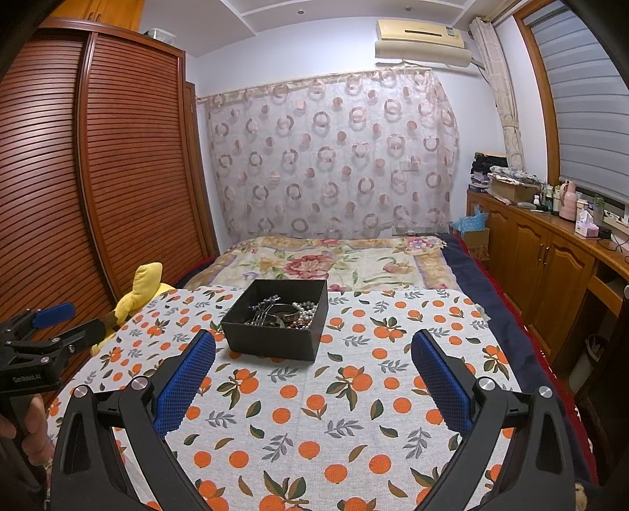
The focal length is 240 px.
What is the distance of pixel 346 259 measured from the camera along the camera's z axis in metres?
1.278

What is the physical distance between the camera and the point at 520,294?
1.118m

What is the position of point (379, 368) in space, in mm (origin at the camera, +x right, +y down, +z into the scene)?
(83, 130, 279)

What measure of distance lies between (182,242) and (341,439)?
1.286 metres

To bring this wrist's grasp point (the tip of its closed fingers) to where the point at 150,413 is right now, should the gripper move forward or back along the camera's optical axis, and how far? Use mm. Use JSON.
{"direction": "back", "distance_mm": 78}

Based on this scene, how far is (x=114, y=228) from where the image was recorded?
0.730 m

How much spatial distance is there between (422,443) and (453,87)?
8.127 feet

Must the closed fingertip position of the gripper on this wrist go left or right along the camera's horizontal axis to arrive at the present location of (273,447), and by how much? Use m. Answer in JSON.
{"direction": "left", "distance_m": 0.041}

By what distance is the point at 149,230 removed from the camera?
0.943 meters

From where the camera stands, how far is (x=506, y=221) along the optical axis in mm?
1268

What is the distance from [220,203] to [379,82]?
191.3 centimetres

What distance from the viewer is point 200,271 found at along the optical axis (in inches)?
48.32

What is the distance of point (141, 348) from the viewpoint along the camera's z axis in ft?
1.093

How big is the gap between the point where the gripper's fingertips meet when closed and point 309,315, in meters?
0.242

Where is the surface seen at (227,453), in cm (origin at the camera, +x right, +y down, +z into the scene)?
(-8.9, 19.4, 18.2)

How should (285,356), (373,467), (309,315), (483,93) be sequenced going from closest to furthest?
1. (373,467)
2. (285,356)
3. (309,315)
4. (483,93)

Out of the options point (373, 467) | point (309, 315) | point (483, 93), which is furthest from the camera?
point (483, 93)

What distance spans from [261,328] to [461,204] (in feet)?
7.466

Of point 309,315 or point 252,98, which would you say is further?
point 252,98

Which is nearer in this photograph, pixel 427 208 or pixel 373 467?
pixel 373 467

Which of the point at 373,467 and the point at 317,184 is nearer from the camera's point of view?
the point at 373,467

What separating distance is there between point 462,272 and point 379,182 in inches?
49.85

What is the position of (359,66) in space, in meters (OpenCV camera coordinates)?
(0.408, -1.758, 1.579)

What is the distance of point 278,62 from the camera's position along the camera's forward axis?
64.81 inches

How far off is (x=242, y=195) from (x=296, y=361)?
7.136 ft

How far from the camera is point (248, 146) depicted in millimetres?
2004

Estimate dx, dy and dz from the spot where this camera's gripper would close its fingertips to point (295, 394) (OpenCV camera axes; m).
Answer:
(-0.022, 0.116, 0.127)
